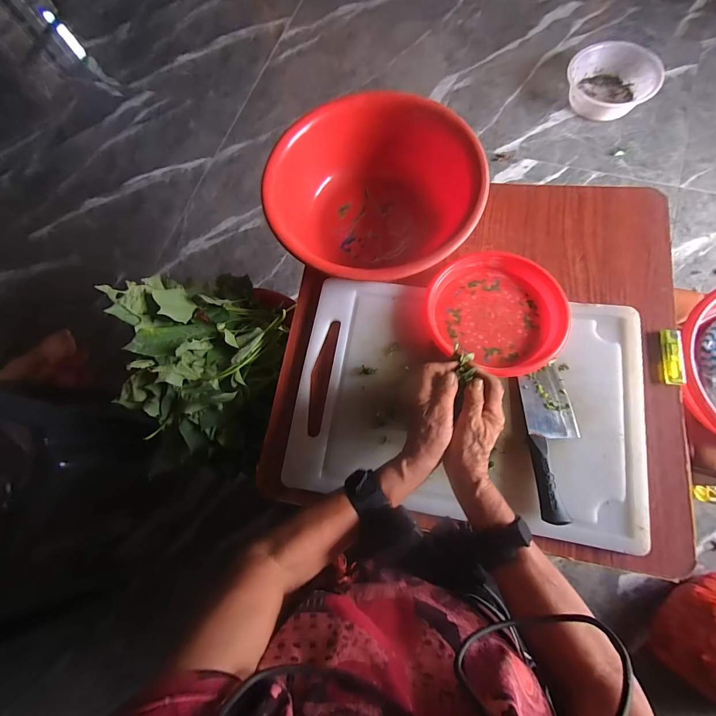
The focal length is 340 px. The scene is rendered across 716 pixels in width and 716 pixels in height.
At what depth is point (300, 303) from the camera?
0.553 meters

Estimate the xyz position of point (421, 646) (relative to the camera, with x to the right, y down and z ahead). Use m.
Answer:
(0.053, 0.243, 0.284)

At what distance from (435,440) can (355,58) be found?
1.593 m

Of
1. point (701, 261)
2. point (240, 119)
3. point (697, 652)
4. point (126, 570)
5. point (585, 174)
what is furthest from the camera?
point (240, 119)

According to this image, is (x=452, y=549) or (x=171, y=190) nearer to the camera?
(x=452, y=549)

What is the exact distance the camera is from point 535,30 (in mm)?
1271

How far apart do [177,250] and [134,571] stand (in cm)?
94.0

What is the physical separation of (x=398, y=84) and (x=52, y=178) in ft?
4.224

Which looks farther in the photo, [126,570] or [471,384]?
[126,570]

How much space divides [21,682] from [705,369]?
154.2 centimetres

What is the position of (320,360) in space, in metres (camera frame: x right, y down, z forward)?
(-0.059, 0.004, 0.524)

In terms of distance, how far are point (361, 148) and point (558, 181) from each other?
33.56 inches

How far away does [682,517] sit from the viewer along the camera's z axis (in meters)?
0.431

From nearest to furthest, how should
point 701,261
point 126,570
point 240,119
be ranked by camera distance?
1. point 126,570
2. point 701,261
3. point 240,119

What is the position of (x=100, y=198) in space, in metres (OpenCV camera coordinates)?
(-0.812, -0.502, 1.062)

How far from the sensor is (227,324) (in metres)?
0.585

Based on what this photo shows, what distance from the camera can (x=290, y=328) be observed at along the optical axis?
0.547m

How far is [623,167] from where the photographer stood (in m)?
1.089

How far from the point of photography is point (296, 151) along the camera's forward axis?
0.539 m

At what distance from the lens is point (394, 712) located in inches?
8.39

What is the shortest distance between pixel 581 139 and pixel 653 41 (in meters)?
0.479

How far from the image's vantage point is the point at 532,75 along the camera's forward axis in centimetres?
120.7

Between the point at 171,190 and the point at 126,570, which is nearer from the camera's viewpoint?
the point at 126,570
